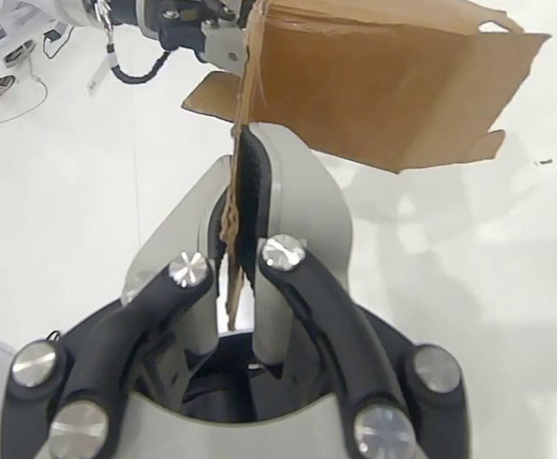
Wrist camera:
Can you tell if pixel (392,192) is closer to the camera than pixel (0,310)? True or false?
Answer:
True.
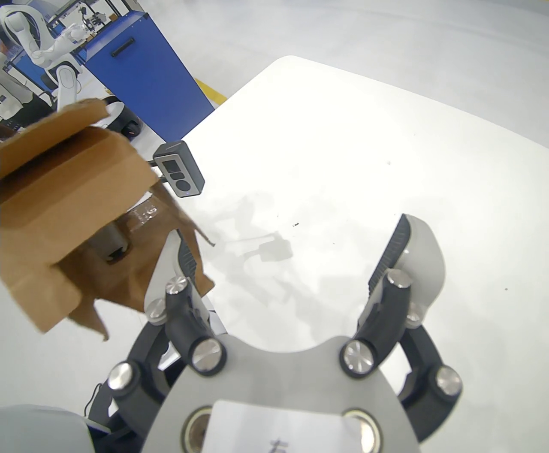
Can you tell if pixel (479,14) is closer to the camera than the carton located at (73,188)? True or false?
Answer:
False.
